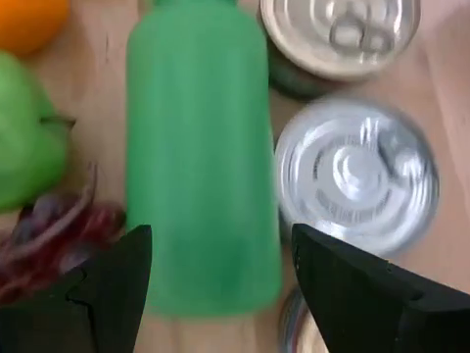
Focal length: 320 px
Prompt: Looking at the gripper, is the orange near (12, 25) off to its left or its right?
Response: Left.

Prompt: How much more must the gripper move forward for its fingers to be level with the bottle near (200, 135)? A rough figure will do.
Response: About 0.03 m.

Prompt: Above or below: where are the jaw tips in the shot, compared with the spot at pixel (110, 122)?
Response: Below.

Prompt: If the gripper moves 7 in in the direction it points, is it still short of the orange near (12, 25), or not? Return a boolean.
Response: False

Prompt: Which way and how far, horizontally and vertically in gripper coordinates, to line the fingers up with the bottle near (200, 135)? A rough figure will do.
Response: Left: 0.01 m; up: 0.03 m.

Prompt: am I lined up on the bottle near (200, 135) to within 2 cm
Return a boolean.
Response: False

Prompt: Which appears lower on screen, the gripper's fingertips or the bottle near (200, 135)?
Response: The gripper's fingertips.

